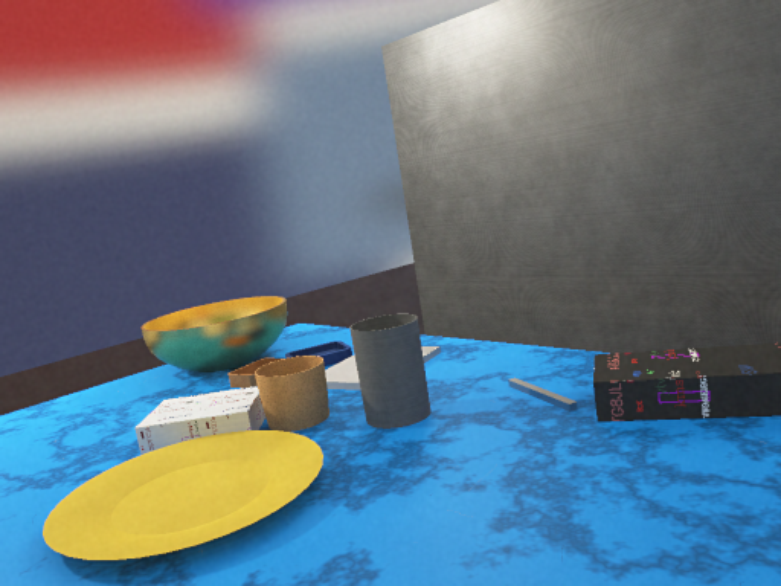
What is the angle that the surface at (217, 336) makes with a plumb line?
8°
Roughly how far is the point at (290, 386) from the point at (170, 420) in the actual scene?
13.8cm
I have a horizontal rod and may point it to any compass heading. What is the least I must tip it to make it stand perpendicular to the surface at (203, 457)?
76°
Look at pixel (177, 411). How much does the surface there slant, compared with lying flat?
0°
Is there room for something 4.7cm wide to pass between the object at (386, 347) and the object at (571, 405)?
yes
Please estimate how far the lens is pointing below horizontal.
9°
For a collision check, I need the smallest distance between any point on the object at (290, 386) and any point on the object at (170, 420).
0.6cm
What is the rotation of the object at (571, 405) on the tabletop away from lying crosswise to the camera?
68°
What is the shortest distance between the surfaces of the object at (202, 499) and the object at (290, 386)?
2.7cm
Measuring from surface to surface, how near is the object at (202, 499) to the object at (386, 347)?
7.5cm
